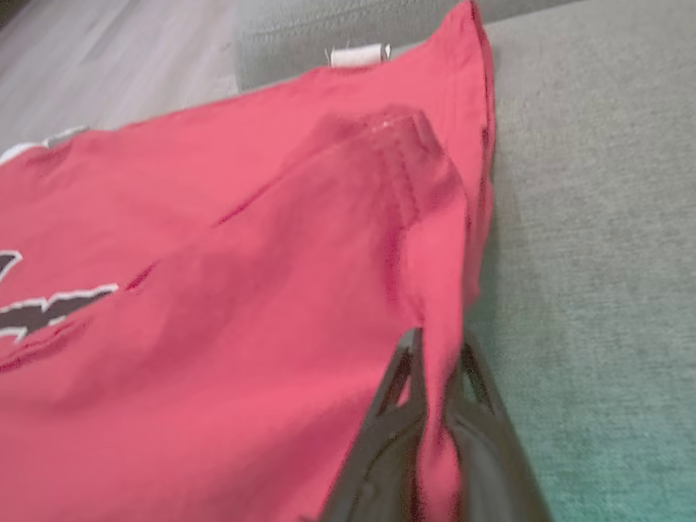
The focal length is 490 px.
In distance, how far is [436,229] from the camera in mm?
114

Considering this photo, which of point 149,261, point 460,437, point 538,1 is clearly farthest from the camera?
point 538,1

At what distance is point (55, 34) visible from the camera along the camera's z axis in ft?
6.297

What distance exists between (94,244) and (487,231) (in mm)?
173

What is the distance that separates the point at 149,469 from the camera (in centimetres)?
12.7

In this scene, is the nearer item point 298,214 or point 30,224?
point 298,214

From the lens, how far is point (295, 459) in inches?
4.51

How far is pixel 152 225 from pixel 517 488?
198 millimetres

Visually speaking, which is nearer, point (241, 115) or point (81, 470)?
point (81, 470)

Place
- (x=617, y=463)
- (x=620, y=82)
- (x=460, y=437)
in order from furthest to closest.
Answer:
(x=620, y=82) → (x=617, y=463) → (x=460, y=437)

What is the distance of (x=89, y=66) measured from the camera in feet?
5.188

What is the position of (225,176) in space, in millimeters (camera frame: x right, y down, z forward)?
(-53, -37, 232)

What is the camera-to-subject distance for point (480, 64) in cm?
20.5

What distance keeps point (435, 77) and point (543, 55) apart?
1.88 inches

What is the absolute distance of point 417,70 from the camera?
232 millimetres

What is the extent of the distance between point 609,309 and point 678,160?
6.0 centimetres

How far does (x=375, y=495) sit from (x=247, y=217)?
8.5 centimetres

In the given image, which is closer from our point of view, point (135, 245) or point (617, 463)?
point (617, 463)

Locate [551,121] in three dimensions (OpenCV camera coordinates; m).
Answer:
(0.074, -0.052, 0.173)

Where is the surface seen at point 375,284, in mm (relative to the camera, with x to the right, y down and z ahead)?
(7, 6, 117)

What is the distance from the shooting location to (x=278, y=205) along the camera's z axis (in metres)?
0.125

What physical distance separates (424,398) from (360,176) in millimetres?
57

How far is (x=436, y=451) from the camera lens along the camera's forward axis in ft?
0.240
